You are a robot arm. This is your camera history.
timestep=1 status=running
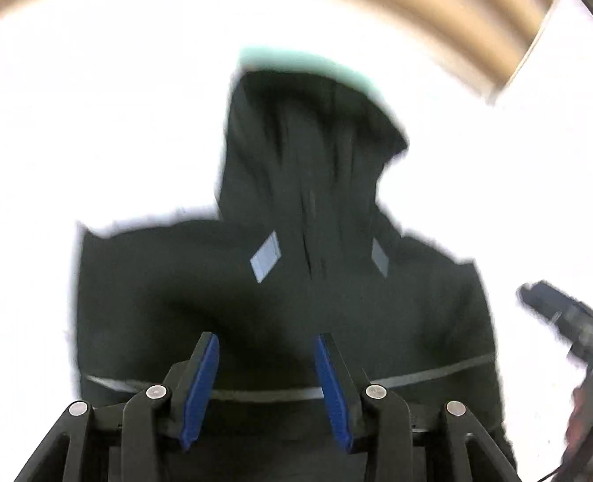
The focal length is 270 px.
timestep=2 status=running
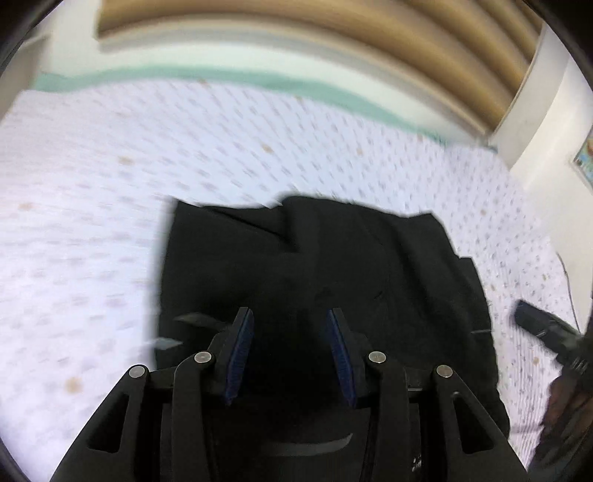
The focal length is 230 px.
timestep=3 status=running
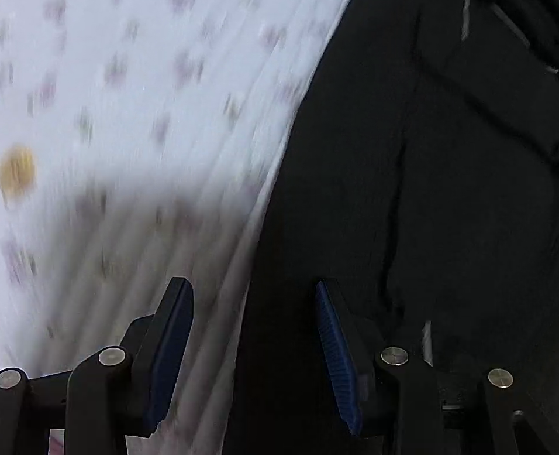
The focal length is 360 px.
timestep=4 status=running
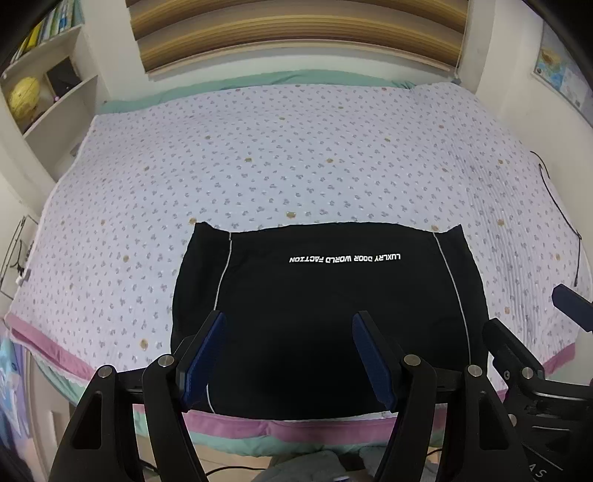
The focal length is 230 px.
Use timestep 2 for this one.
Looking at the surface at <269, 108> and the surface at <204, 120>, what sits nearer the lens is the surface at <204, 120>.
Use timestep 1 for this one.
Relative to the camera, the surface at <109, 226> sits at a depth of 219 millimeters.
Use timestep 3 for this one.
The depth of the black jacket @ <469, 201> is 160 millimeters.
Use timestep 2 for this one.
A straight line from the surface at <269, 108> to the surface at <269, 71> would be 173 millimeters long.
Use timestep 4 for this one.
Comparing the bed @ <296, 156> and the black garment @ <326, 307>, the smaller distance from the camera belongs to the black garment.
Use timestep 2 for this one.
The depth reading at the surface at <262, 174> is 313 millimeters.
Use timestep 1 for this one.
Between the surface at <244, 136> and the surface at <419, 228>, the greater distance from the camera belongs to the surface at <419, 228>.
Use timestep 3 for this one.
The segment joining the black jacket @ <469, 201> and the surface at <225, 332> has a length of 127 millimeters.
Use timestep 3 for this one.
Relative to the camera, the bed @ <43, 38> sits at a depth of 112 millimeters.
